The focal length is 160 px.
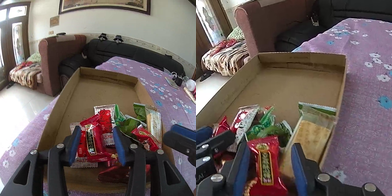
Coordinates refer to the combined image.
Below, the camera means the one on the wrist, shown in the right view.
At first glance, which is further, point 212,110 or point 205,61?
point 205,61

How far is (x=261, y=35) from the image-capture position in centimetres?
125.9

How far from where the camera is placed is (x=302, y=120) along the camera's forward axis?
0.575 feet

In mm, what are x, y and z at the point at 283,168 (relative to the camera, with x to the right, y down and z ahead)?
(-9, 71, 146)

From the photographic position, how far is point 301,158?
3.73 inches

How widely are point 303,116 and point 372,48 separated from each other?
0.310 meters

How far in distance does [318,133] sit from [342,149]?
0.161 ft

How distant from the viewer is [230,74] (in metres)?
1.815

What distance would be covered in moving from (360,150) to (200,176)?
175 mm

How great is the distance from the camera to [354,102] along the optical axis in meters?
0.239

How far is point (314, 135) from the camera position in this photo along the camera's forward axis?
16.2cm

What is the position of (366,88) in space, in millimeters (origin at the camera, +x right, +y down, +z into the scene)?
(129, -18, 257)

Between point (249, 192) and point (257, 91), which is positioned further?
point (257, 91)

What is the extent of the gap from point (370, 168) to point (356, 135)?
0.050 meters

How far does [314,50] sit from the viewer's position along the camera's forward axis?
0.398 m

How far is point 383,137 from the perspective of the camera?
18.1 centimetres

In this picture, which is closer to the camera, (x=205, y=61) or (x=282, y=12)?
(x=282, y=12)
